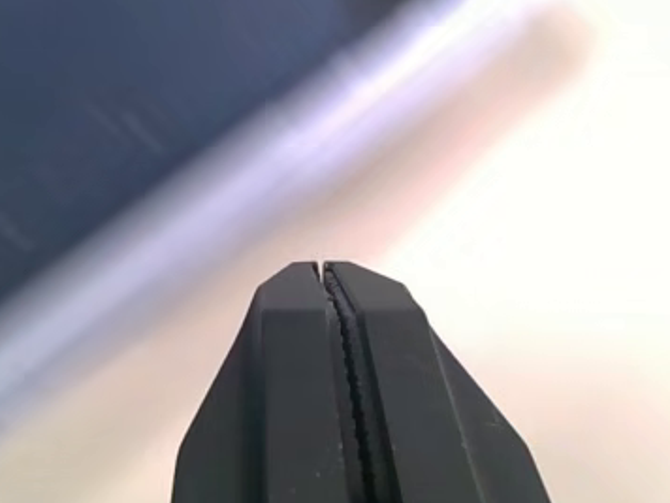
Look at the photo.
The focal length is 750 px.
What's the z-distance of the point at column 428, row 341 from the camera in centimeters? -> The point at column 428, row 341 sits about 7.5 centimetres away.
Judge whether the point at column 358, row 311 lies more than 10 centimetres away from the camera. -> No
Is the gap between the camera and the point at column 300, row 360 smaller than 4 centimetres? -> No
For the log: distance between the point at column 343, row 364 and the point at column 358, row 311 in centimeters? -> Somewhere around 0.7 centimetres.
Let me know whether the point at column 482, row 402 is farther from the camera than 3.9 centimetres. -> Yes
